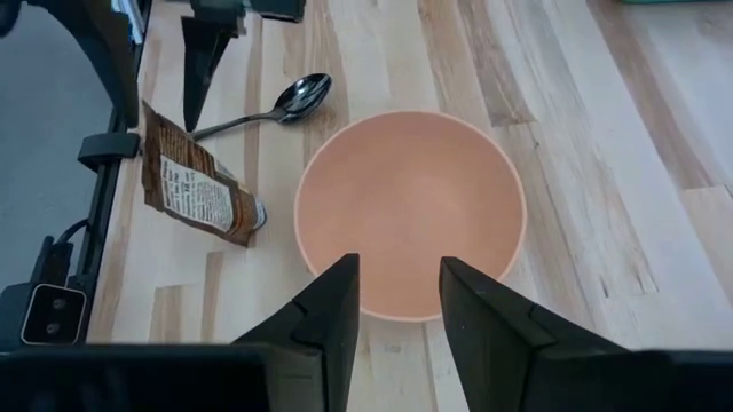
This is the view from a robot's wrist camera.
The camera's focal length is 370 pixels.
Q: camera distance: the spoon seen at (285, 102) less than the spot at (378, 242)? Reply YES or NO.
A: NO.
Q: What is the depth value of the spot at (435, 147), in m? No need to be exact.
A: 0.28
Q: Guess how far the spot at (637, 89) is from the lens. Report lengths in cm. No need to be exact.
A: 34
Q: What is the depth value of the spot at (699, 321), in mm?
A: 264
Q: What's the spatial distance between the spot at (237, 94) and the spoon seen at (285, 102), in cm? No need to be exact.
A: 7
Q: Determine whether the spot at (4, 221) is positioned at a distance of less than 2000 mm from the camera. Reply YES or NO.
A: YES.
